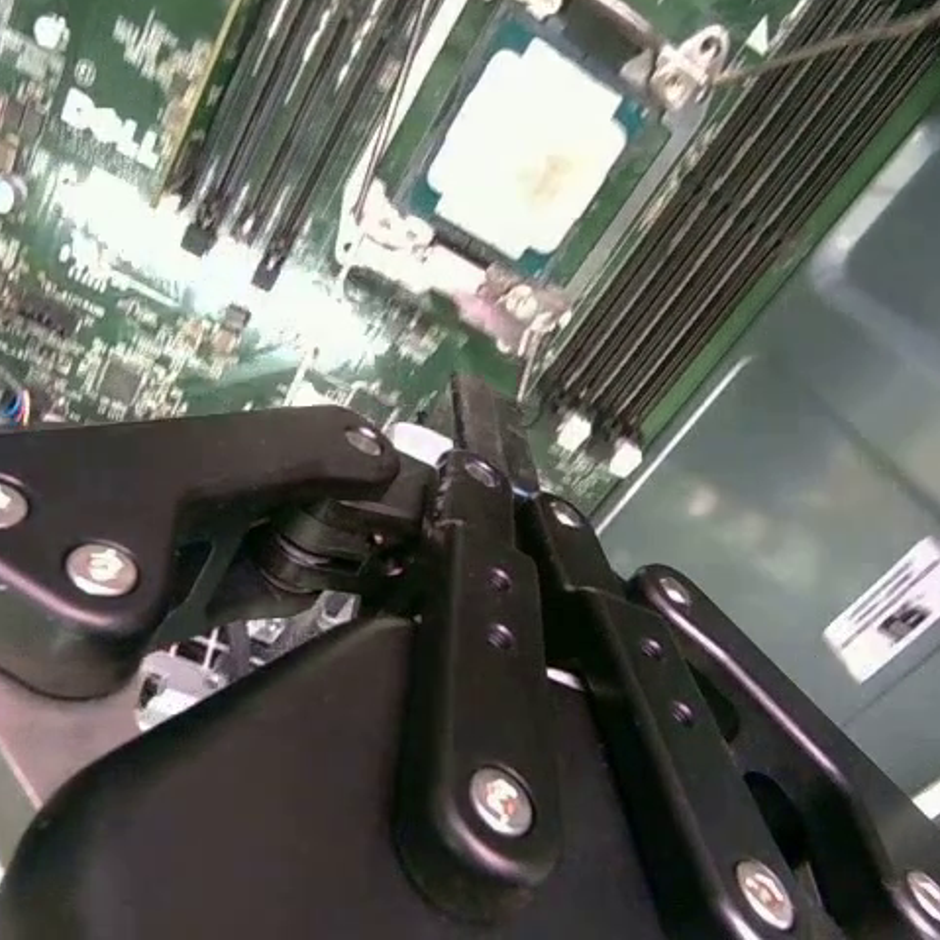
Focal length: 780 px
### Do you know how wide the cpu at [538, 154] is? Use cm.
4.4 centimeters

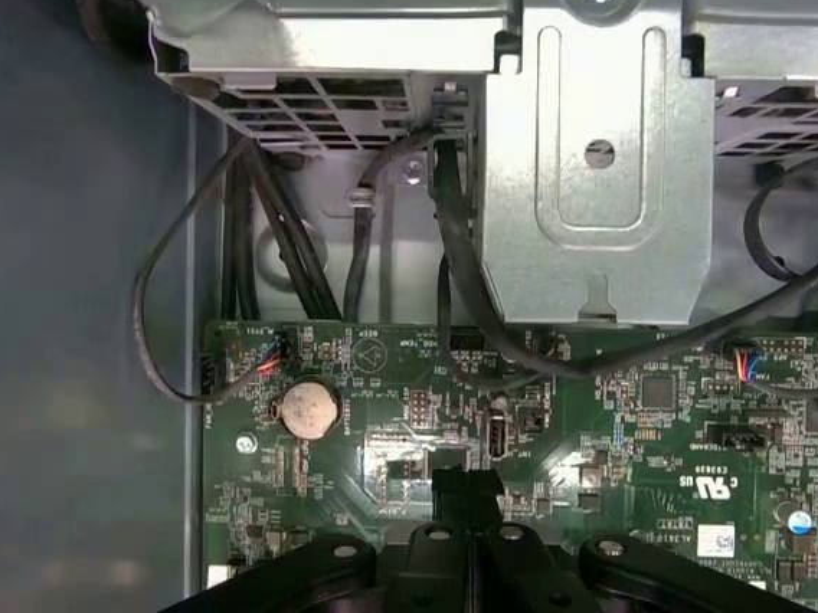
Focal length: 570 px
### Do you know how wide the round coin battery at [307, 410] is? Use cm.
2.0 centimeters

